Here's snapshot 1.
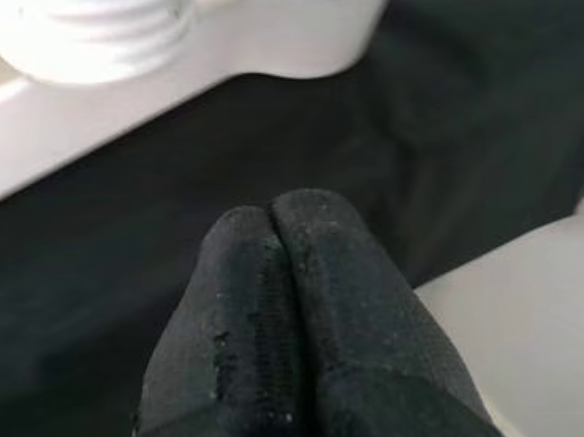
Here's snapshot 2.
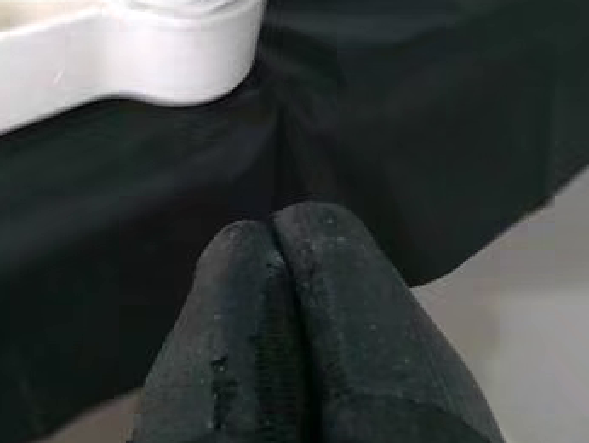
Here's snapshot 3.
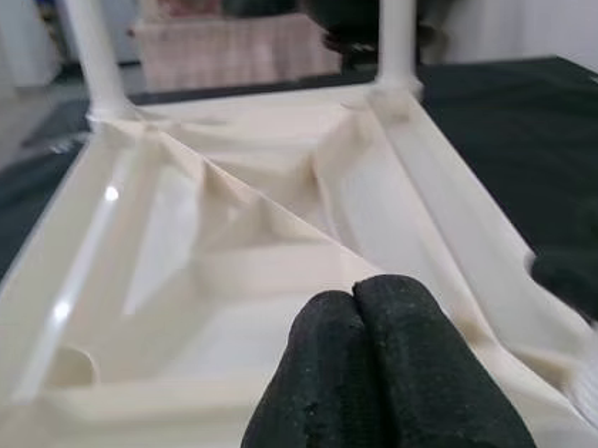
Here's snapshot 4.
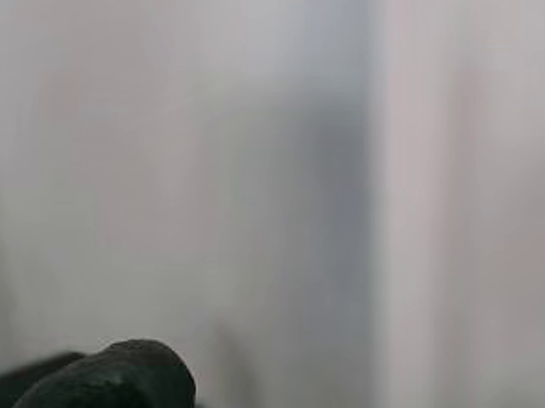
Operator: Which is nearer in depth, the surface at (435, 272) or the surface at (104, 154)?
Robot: surface at (435, 272)
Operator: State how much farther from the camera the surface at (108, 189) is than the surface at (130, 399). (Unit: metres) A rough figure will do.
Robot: 0.72
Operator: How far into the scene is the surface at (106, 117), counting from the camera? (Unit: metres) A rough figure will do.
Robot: 0.80
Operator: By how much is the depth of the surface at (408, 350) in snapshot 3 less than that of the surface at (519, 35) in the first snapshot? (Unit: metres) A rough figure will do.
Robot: 0.21
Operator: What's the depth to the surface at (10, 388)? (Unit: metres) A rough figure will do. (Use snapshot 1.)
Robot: 0.18
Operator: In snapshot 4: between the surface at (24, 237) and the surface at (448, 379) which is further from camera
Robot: surface at (24, 237)
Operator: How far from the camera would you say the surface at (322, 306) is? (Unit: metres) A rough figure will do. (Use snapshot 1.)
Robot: 0.07
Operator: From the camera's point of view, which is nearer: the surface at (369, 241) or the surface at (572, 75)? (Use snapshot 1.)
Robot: surface at (369, 241)
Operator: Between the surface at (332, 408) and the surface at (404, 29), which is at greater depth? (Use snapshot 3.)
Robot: surface at (404, 29)
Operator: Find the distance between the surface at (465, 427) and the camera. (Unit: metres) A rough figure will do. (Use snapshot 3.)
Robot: 0.06
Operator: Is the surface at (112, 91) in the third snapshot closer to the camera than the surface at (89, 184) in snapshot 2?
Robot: nope
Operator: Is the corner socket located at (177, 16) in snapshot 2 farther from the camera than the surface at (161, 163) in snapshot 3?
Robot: nope
